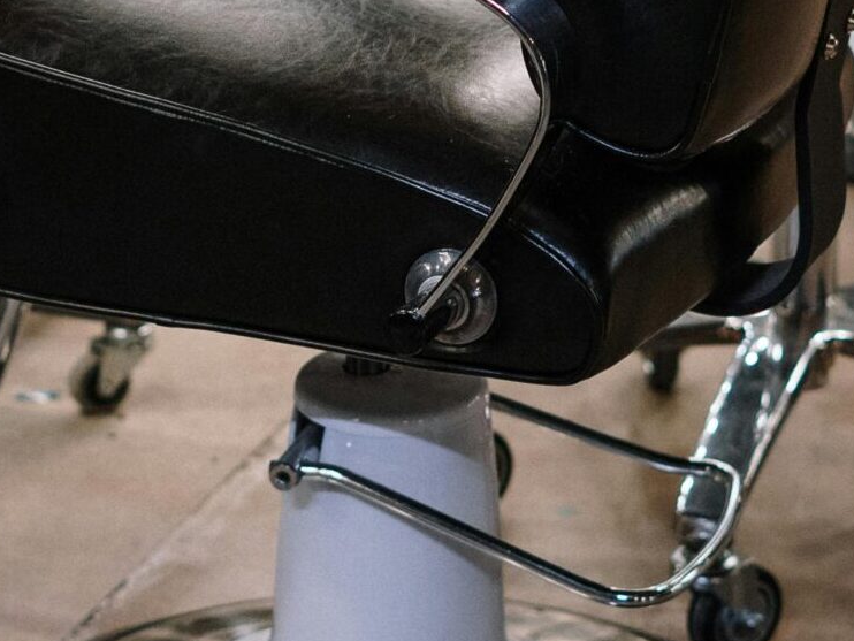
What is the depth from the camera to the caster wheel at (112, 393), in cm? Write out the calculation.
Edge pixels: (70, 386), (131, 386)
Actual size across the line of sight ≈ 5.3 cm
Size in pixels = 131 - 70 = 61 px
Focal length ≈ 2770 px
Distance = focal length × actual size / size in pixels = 2770 × 5.3 / 61 = 240.7 cm
